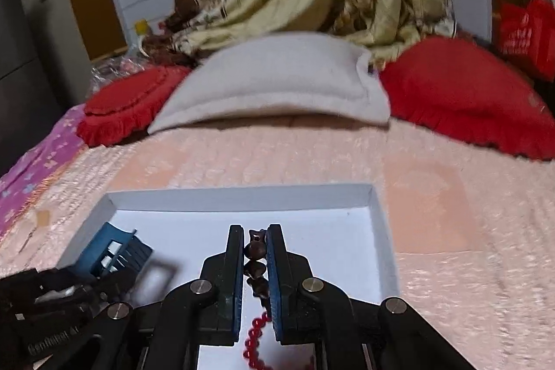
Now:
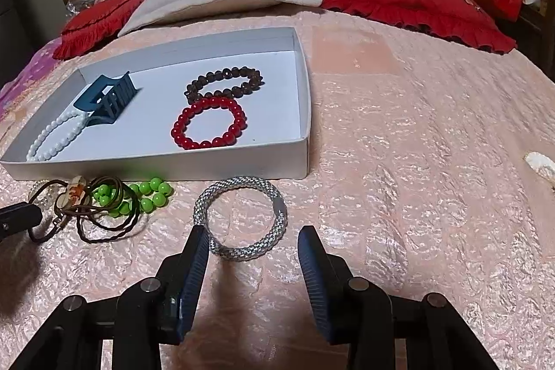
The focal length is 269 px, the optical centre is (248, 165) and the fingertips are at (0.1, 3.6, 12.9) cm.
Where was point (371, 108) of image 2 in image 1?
[461, 322]
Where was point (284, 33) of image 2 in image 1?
[360, 190]
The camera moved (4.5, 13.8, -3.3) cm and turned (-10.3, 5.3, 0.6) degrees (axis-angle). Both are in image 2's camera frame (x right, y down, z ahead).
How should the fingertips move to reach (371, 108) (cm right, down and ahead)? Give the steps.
In image 1: (461, 322)
Lens distortion: too large to triangulate
Estimated depth ≈ 21.3 cm
Right of the camera ≈ 10.7 cm
Down from the camera ≈ -4.9 cm
Offset = (right, down, depth) - fingertips = (10.7, -4.9, 21.3) - (0.1, 3.6, 12.9) = (10.6, -8.5, 8.4) cm
Between the fingers? no
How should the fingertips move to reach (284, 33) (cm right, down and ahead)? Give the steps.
In image 1: (360, 190)
Lens distortion: too large to triangulate
Estimated depth ≈ 29.9 cm
Right of the camera ≈ 4.5 cm
Down from the camera ≈ -16.1 cm
Offset = (right, down, depth) - fingertips = (4.5, -16.1, 29.9) - (0.1, 3.6, 12.9) = (4.4, -19.7, 17.0) cm
Between the fingers? no
